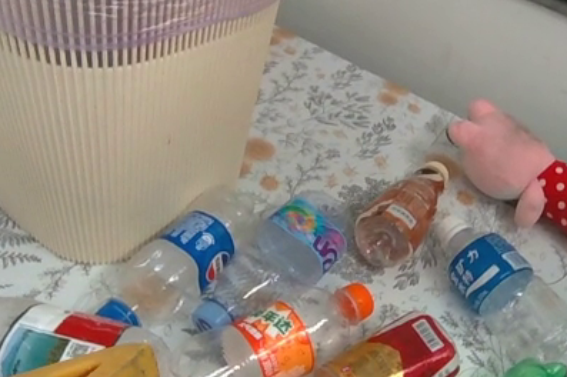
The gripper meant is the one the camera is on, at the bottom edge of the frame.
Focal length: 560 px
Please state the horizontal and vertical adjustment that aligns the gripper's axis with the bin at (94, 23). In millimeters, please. 153 mm left; 6 mm up
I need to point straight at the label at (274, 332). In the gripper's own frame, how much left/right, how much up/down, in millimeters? 61 mm left; 200 mm down
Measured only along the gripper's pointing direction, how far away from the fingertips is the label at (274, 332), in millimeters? approximately 228 mm
